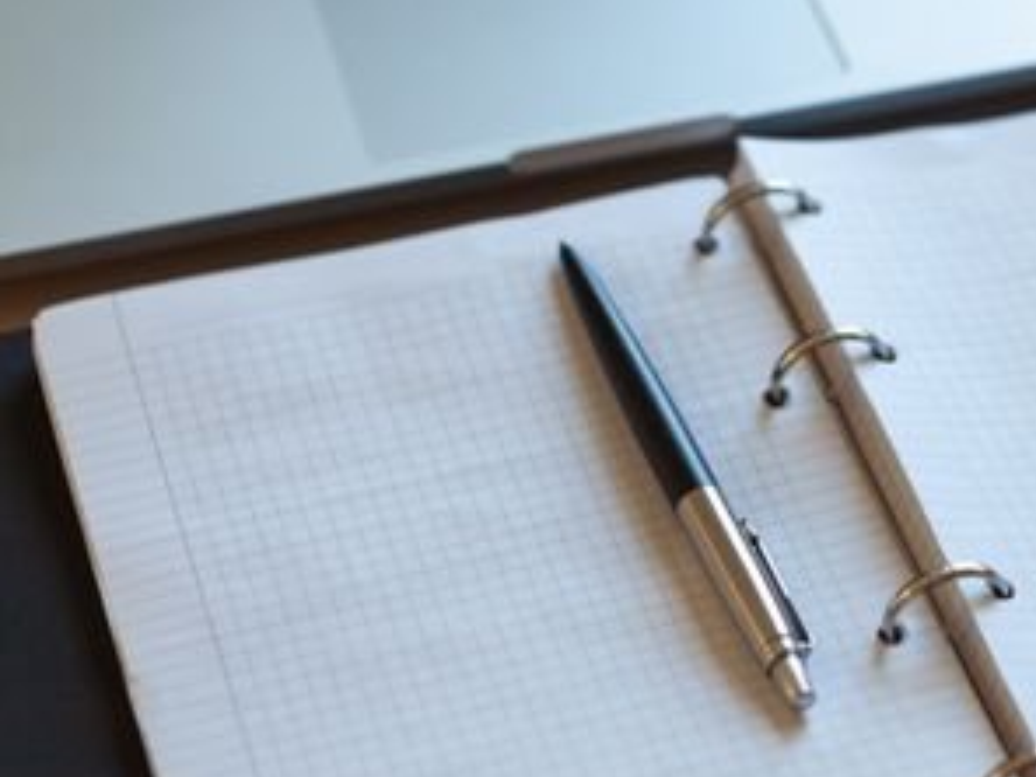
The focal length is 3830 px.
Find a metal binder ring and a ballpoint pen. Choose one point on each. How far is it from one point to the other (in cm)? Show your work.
Metal binder ring: pixel (1027, 764), depth ~ 72.0 cm
Ballpoint pen: pixel (694, 491), depth ~ 76.0 cm
Offset across the image ~ 8.2 cm
Depth offset = 76.0 - 72.0 = 4.0 cm
Straight-line distance = sqrt(offset across the image**2 + depth offset**2) = sqrt(8.2**2 + 4.0**2) = 9.1 cm
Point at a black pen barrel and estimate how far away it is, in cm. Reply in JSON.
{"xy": [635, 383], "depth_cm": 78.0}
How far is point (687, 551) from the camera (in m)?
0.76
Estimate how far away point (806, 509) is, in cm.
77.0
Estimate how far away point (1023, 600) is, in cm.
75.1
